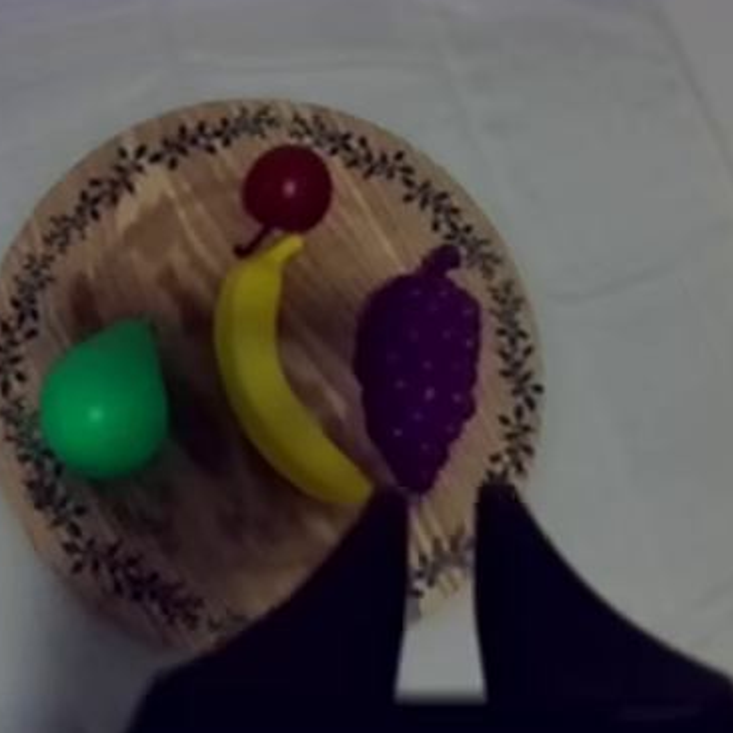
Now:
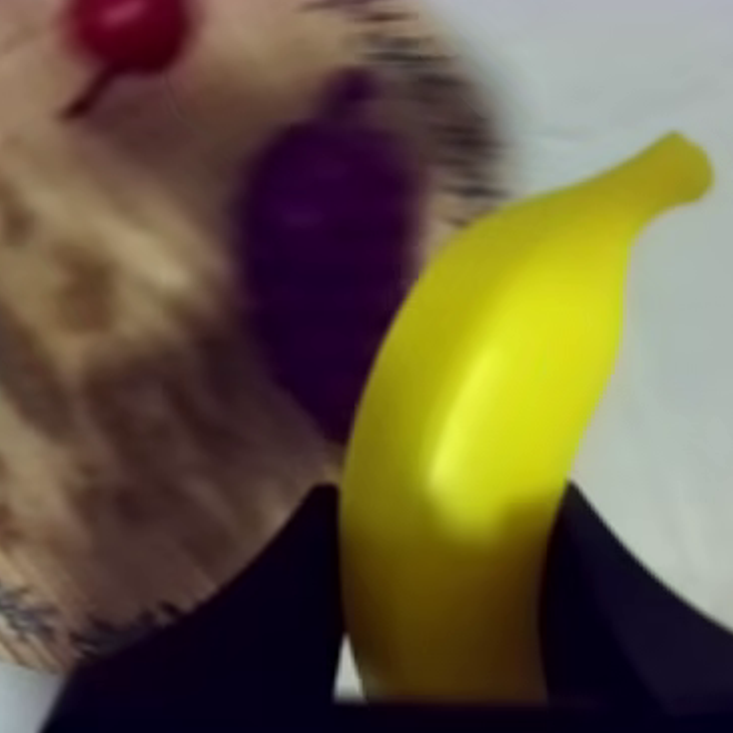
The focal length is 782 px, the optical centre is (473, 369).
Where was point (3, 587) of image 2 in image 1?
[160, 581]
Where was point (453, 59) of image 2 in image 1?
[500, 241]
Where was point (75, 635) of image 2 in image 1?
[213, 624]
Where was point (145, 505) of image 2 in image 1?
[275, 531]
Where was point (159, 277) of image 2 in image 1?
[297, 372]
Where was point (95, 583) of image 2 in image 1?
[231, 585]
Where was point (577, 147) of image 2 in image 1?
[578, 306]
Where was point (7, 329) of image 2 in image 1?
[184, 395]
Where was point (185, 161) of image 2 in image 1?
[320, 294]
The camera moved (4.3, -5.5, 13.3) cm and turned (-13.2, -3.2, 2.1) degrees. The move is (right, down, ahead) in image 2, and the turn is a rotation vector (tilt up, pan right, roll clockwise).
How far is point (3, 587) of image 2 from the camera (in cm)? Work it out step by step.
Match in image 1: (160, 581)
Lens distortion: too large to triangulate
Estimated depth ≈ 24.7 cm
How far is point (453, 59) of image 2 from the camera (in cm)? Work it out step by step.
Match in image 1: (500, 241)
Lens distortion: too large to triangulate
Estimated depth ≈ 28.5 cm
